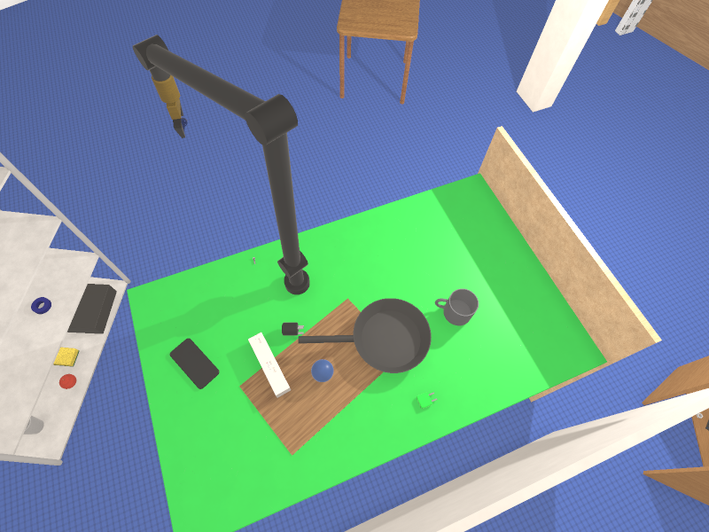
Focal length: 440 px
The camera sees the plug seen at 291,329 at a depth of 4.4 feet.
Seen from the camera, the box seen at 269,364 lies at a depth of 4.3 feet.
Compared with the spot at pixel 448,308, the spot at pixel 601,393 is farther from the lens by 1.9 feet.
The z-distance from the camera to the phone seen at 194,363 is 4.4 feet.
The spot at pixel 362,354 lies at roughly 4.4 feet from the camera.
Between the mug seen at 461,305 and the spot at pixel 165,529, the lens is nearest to the mug seen at 461,305.
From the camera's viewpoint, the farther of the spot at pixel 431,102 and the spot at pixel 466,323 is the spot at pixel 431,102.
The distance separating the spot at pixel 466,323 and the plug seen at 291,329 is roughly 1.8 feet.
